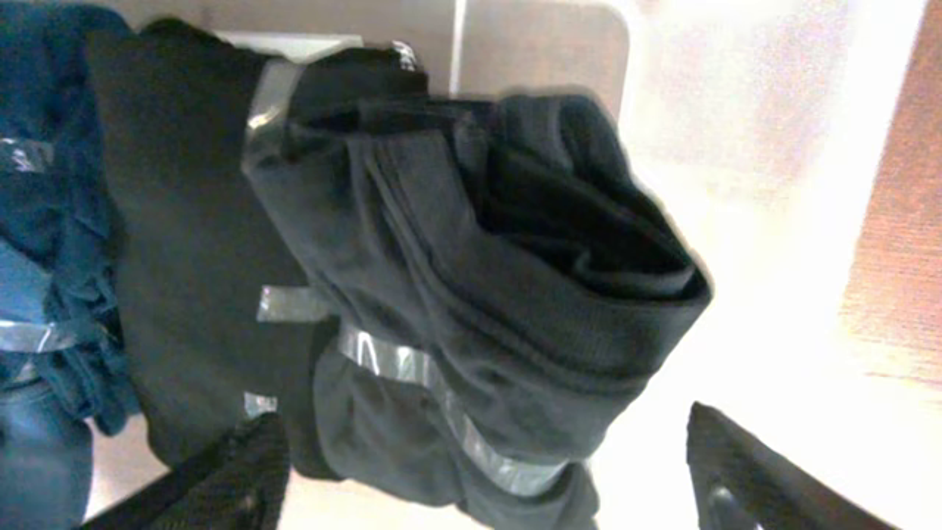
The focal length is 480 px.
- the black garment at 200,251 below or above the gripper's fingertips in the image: above
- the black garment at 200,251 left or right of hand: left
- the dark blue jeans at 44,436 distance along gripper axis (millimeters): 76
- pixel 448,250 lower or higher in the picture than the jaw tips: higher
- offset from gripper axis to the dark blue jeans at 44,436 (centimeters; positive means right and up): -17.5, -7.6
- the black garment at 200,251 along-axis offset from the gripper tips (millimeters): 84
